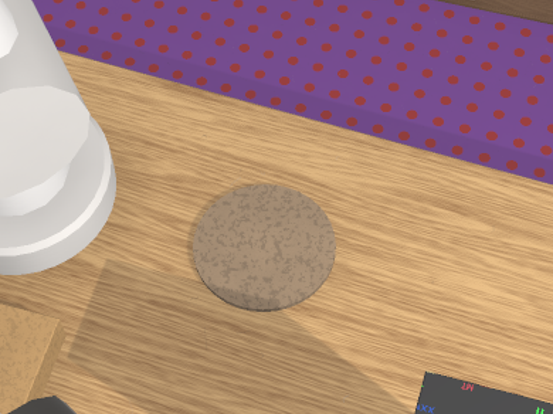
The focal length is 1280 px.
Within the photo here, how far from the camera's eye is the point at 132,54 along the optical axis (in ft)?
7.056

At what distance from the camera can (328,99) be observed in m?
2.091

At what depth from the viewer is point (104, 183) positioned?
86.6cm

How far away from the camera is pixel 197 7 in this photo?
2198 mm

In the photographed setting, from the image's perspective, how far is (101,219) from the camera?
0.874 metres
